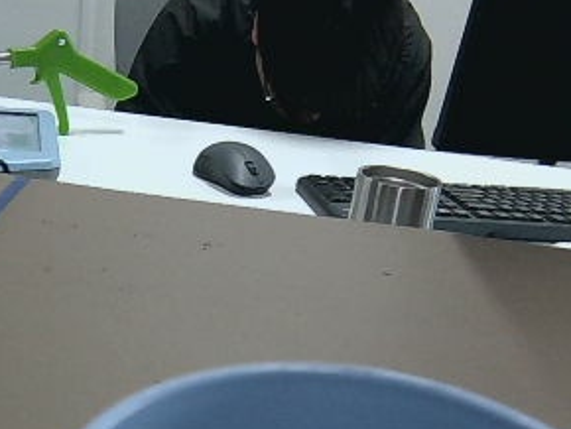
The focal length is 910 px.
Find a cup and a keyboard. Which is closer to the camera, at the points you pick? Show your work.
Cup: pixel (388, 195), depth ≈ 60.7 cm
Keyboard: pixel (550, 215), depth ≈ 94.5 cm
Comparison: 60.7 < 94.5
Closer: cup
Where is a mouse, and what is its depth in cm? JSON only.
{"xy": [231, 166], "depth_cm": 97.5}
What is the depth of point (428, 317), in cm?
45.5
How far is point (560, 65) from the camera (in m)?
0.62
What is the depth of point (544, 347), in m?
0.44
